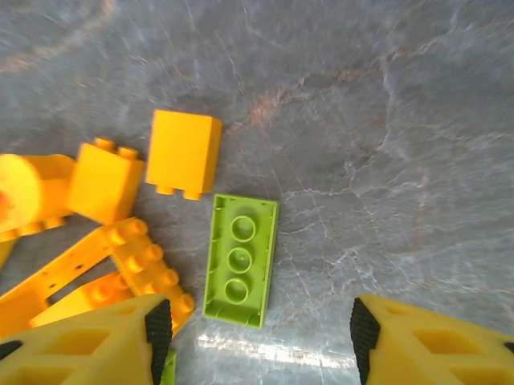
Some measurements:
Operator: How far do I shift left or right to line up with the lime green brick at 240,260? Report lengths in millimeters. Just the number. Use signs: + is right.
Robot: -11
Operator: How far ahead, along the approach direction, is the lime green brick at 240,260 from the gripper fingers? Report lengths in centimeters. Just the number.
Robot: 6.2
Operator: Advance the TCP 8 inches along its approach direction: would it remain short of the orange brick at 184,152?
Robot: no
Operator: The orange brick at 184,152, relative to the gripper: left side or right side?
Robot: left
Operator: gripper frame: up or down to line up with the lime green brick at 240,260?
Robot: down
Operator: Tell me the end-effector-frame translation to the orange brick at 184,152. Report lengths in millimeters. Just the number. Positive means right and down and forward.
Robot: [-38, -20, 81]
